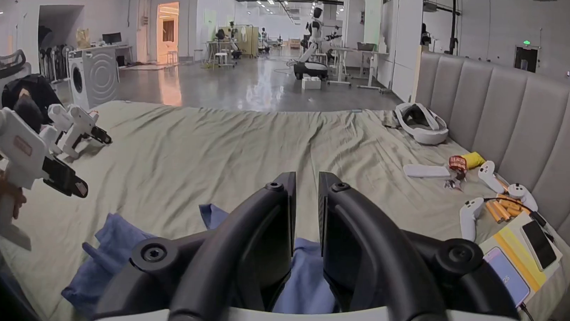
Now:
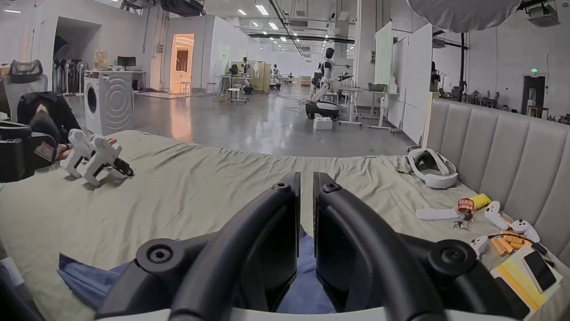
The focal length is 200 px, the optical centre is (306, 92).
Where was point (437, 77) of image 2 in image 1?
[427, 40]
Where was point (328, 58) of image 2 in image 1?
[316, 18]
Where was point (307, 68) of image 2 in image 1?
[296, 31]
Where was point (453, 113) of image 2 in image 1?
[443, 66]
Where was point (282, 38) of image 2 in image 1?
[270, 1]
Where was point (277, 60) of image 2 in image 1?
[266, 24]
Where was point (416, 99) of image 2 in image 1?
[405, 58]
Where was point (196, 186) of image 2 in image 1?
[171, 145]
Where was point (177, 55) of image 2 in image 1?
[163, 26]
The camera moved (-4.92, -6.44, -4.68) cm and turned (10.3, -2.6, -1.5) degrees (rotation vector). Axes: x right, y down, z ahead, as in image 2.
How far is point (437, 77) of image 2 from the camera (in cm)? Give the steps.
In image 1: (427, 40)
Lens distortion: too large to triangulate
Estimated depth ≈ 420.4 cm
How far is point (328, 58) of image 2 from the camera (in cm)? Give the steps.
In image 1: (316, 18)
Lens distortion: small
With the camera's turn undone = (316, 18) rotated by (-10.3, 2.6, 1.5) degrees = (326, 57)
Parallax in x = 326 - 328 = -2 px, too small to triangulate
Estimated depth ≈ 429.5 cm
